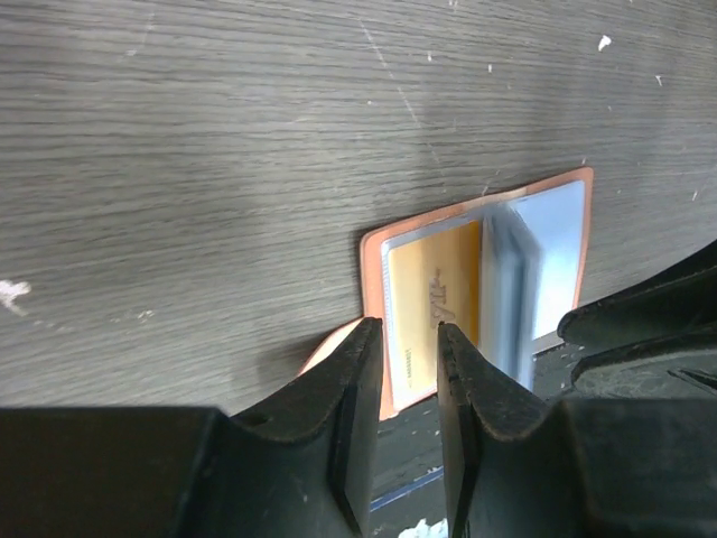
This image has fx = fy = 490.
### Fingertips to the tan-gold credit card at (x=434, y=263): how far? Round it.
9 cm

